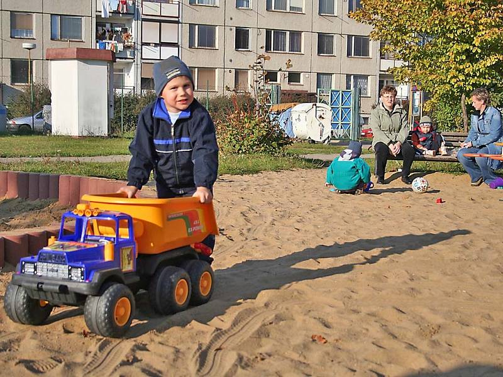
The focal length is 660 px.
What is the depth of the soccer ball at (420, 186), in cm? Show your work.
Opposite edges: (411, 185), (428, 185)
Actual span ≈ 25.8 cm
Span in pixels = 428 - 411 = 17 px
Depth = focal length · actual span / span in pixels = 660 · 25.8 / 17 = 1001.6 cm
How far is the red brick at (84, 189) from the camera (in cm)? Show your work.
Opposite edges: (81, 177), (80, 200)
Actual span ≈ 28.5 cm
Span in pixels = √((81 - 80)² + (200 - 177)²) = 23 px
Depth = focal length · actual span / span in pixels = 660 · 28.5 / 23 = 817.8 cm
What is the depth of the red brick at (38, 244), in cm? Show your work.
Opposite edges: (36, 231), (36, 254)
Actual span ≈ 18.1 cm
Span in pixels = 254 - 231 = 23 px
Depth = focal length · actual span / span in pixels = 660 · 18.1 / 23 = 519.4 cm
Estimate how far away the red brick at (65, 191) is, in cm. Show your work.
Opposite edges: (64, 174), (63, 204)
Actual span ≈ 37.8 cm
Span in pixels = √((64 - 63)² + (204 - 174)²) = 30 px
Depth = focal length · actual span / span in pixels = 660 · 37.8 / 30 = 831.6 cm
